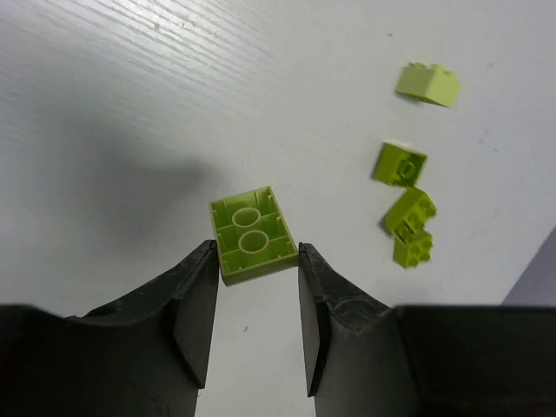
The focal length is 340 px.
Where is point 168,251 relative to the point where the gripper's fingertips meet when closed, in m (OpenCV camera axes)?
(-0.070, 0.012, 0.098)

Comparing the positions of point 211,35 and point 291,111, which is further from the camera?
point 291,111

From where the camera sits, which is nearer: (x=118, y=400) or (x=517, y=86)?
(x=118, y=400)

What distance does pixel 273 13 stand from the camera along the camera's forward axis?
208mm

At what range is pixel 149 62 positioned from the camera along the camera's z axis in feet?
0.628

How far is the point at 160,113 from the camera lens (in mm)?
205

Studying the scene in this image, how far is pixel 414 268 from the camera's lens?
38.9 centimetres

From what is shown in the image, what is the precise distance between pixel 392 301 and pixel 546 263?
34.1cm

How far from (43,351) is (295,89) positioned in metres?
0.225

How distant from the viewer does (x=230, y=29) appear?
202mm

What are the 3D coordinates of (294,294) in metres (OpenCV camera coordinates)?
(0.021, 0.078, 0.323)

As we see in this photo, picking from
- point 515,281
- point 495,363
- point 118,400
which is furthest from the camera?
point 515,281

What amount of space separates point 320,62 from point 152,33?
11.1 centimetres

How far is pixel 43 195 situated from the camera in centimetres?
19.7

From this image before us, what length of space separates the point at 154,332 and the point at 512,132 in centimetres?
42.1

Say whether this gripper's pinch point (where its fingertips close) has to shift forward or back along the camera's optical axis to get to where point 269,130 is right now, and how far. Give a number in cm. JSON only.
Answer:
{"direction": "forward", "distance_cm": 9.1}

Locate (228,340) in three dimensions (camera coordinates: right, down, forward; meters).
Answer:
(-0.040, 0.117, 0.311)

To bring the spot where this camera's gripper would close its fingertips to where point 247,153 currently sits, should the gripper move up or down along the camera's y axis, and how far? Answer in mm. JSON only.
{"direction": "up", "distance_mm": 58}

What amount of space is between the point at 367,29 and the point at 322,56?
0.131ft

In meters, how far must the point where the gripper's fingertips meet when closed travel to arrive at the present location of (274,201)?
0.024

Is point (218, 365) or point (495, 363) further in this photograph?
point (218, 365)

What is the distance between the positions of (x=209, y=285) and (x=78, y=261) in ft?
0.477

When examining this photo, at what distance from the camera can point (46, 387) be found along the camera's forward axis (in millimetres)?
40

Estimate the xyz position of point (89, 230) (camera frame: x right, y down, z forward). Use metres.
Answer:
(-0.116, 0.012, 0.217)

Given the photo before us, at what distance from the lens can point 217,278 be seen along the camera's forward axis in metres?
0.138

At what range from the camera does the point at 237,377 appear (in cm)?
33.9

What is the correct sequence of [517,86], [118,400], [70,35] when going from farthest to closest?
[517,86], [70,35], [118,400]
